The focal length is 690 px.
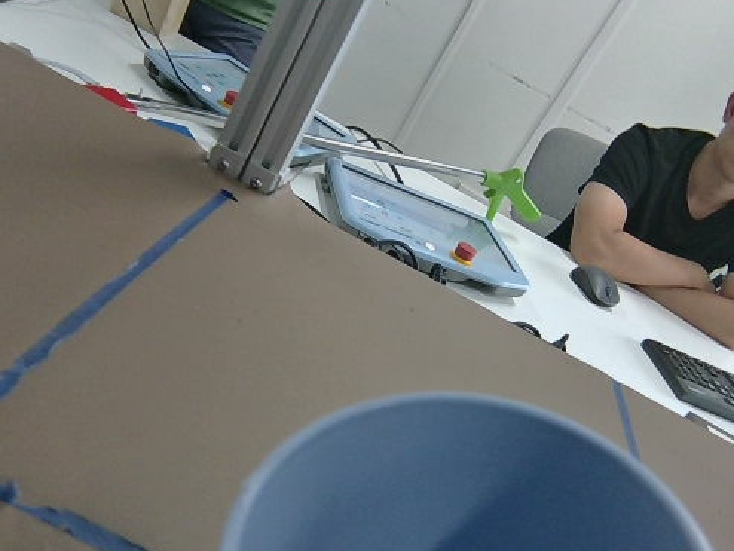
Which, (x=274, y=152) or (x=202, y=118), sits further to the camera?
(x=202, y=118)

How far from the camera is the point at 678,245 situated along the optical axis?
1381mm

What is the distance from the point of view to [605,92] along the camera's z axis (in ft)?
7.799

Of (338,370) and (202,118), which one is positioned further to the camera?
(202,118)

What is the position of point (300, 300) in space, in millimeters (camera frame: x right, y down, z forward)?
(-49, 19, 508)

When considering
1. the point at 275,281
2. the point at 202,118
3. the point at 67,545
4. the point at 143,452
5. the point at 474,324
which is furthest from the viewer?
the point at 202,118

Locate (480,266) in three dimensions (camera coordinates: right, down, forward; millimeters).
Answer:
(155, -12, 935)

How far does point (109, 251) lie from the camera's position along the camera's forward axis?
44.8cm

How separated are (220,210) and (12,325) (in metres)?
0.230

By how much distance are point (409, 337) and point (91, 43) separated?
76.2cm

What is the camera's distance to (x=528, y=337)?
648mm

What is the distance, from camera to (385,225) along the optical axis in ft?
2.982

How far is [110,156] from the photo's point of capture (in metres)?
0.552

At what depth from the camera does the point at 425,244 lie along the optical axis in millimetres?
903

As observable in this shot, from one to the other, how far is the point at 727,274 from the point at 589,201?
0.322 m

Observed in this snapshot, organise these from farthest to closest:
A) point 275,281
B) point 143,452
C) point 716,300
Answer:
point 716,300 > point 275,281 > point 143,452

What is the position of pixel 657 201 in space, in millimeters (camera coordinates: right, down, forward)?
(583, -149, 1364)

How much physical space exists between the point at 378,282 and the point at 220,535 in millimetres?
312

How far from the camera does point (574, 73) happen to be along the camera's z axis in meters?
2.369

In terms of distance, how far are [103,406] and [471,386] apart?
280 mm

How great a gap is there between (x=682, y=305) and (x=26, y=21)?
1.218 m

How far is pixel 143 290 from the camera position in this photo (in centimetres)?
43.0

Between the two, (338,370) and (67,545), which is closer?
(67,545)
